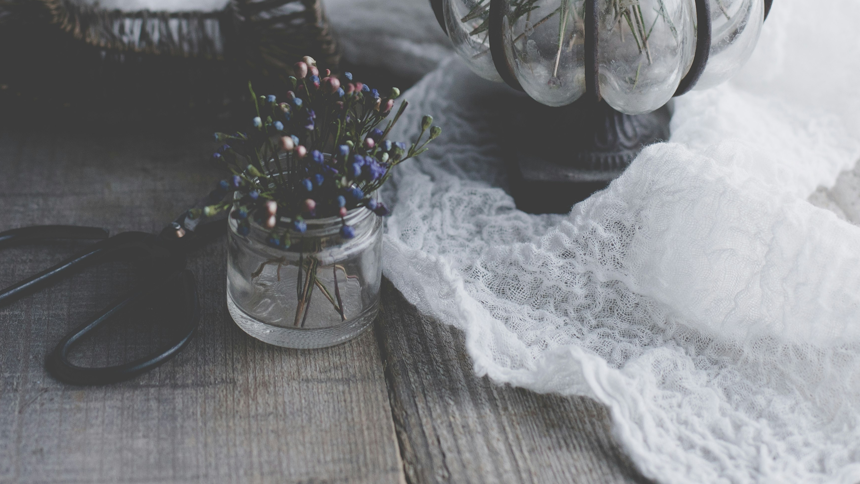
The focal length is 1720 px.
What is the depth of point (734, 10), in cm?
62.1
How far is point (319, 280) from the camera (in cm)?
61.0
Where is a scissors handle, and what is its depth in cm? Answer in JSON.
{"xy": [24, 285], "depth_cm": 61.7}
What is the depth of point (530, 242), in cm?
63.4
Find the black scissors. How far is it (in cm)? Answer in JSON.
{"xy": [126, 247], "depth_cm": 64.1}
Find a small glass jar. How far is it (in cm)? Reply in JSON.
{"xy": [306, 281], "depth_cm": 60.4}
